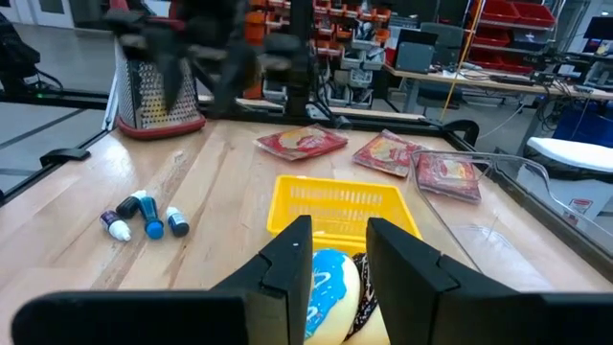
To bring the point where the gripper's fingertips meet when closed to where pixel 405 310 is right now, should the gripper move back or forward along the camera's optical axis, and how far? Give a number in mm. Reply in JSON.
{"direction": "back", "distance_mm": 35}

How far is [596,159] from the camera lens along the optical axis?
4.673 feet

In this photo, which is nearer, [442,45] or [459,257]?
[459,257]

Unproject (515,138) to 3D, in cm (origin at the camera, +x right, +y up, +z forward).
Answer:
(211.4, 38.0, 317.9)

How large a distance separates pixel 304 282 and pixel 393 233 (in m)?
0.03

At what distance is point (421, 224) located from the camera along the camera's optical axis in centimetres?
42.5

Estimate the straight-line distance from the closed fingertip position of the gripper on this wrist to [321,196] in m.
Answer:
0.28

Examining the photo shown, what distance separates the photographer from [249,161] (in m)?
0.53

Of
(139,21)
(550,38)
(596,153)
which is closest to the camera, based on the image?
(139,21)

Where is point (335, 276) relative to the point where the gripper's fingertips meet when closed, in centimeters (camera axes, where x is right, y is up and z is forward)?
(0.9, -5.3, 11.2)

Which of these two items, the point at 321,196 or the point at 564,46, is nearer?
the point at 321,196

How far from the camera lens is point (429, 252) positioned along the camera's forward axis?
77mm

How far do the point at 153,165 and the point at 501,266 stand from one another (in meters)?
0.50

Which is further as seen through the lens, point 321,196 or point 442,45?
point 442,45

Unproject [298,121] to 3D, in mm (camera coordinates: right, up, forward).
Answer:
(-23, 122, 707)

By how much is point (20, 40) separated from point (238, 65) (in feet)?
2.07

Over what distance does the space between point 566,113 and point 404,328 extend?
322.3cm

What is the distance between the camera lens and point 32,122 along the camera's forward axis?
2.41 meters

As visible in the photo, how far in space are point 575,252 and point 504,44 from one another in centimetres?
398.5

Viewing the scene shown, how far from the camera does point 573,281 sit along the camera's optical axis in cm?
35.9

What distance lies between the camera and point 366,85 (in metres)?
2.19

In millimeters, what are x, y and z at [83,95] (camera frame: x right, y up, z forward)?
(-492, 176, 681)

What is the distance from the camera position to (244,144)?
0.59m

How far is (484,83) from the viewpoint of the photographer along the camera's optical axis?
214.8 cm

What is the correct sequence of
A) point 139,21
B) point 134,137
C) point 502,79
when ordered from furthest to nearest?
point 502,79, point 134,137, point 139,21

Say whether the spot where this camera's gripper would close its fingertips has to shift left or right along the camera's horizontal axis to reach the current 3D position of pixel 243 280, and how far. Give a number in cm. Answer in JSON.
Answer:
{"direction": "left", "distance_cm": 2.4}

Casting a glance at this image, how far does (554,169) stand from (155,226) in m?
1.73
